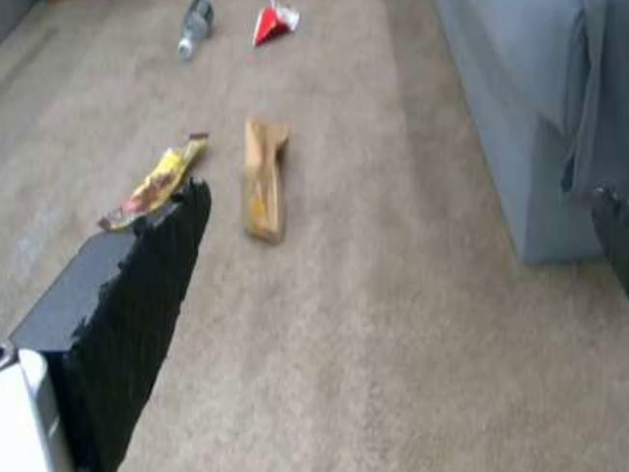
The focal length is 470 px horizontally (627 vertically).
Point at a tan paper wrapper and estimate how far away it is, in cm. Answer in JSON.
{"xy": [264, 138], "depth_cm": 75.0}
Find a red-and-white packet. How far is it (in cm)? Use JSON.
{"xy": [277, 18], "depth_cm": 114.4}
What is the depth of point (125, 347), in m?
0.078
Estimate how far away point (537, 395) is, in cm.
48.6
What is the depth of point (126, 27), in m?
1.310
